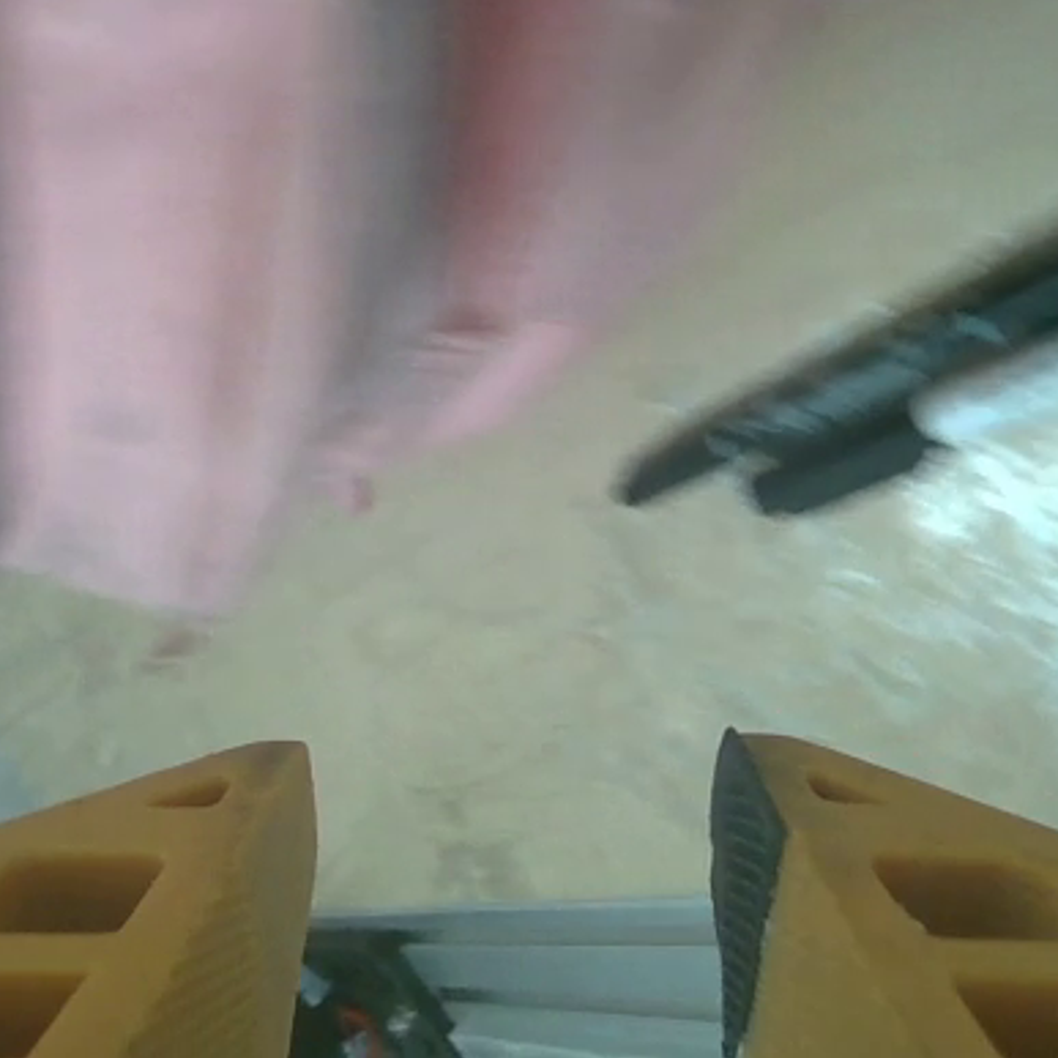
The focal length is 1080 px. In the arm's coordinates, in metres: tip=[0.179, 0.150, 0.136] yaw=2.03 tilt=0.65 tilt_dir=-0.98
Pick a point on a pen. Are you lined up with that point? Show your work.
Pen: pixel (958, 340)
Where the gripper would land if it went straight down: (972, 297)
Gap right in the image ≈ 0.000 m
Gap up in the image ≈ -0.008 m
Image right, in the arm's axes = (cos(yaw), sin(yaw)) = (cos(2.03), sin(2.03)) = (-0.443, 0.896)
Image up, in the arm's axes = (-sin(yaw), cos(yaw)) = (-0.896, -0.443)
Move = gap right × image right + gap up × image up = 0.000 × (-0.443, 0.896) + (-0.008) × (-0.896, -0.443) = (0.007, 0.004) m
Goal = tip + move = (0.179, 0.150) + (0.007, 0.004) = (0.186, 0.154) m
Distance to move = √(0.007² + 0.004²) = 0.008 m
Lined up (within 0.02 m)? 0.008 < 0.02, so yes
